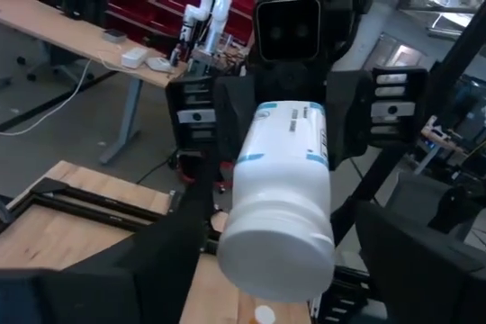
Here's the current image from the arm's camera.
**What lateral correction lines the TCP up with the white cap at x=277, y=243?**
0.4 centimetres left.

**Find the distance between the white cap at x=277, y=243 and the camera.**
9.0 centimetres.

